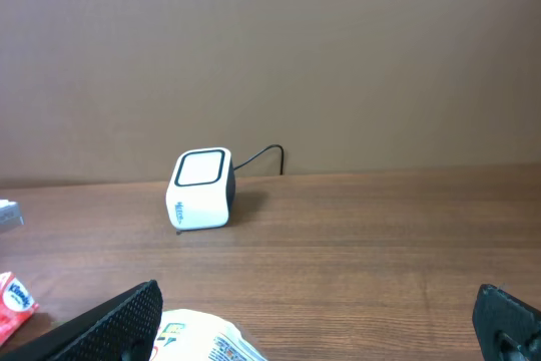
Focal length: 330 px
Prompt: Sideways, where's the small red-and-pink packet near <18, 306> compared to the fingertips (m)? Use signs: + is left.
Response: +0.318

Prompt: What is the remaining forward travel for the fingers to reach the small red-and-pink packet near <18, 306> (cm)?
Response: 18.1

